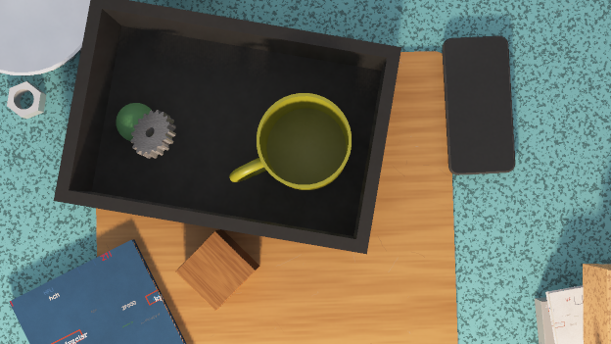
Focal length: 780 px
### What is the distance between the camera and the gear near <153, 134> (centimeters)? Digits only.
75.5

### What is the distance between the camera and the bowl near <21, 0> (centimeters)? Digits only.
82.7

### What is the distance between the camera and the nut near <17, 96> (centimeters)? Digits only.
81.7

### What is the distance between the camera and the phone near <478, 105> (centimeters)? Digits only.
80.3

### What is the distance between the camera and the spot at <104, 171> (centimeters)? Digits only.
81.5

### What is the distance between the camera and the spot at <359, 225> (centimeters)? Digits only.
73.4

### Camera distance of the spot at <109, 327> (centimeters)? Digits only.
80.0

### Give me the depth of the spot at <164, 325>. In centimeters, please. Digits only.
79.8

